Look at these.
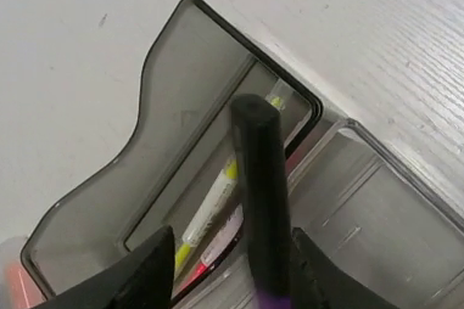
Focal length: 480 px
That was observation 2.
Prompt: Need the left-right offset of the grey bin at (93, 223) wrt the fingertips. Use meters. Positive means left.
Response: +0.084

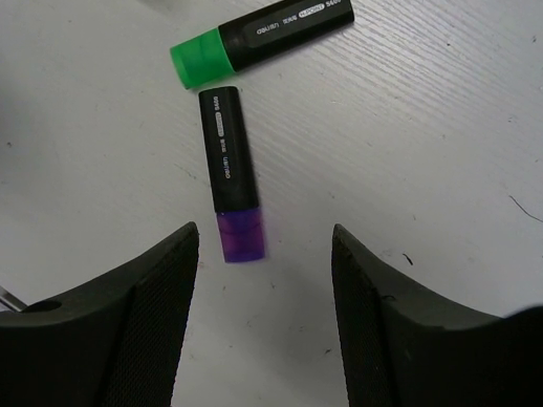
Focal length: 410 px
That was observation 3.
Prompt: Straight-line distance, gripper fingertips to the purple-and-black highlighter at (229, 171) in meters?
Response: 0.099

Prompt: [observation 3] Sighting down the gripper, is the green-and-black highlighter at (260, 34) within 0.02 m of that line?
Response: yes

